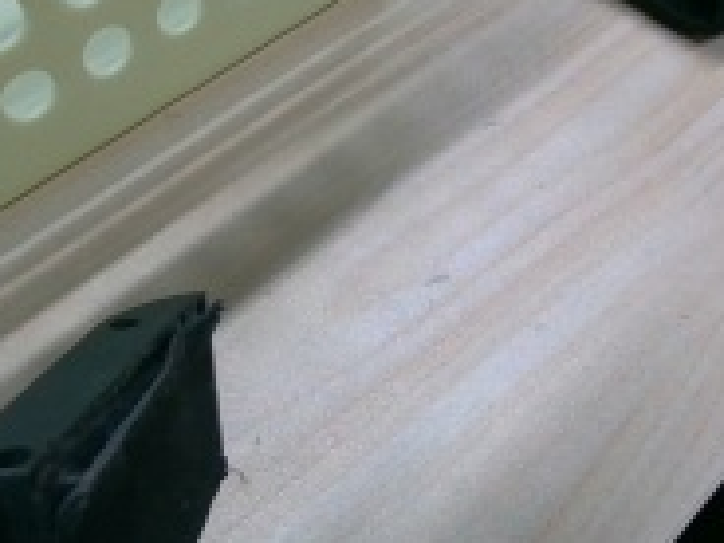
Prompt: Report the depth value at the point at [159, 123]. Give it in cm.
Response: 17.0 centimetres.

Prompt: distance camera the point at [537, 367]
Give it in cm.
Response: 14.3 centimetres.

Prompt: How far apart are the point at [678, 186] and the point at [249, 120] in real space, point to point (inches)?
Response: 3.4 inches.

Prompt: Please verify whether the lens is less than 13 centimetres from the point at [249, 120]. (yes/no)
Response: No.

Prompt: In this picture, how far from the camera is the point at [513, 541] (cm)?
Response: 12.8 centimetres.

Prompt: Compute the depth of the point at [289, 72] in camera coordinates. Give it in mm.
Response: 177 millimetres.

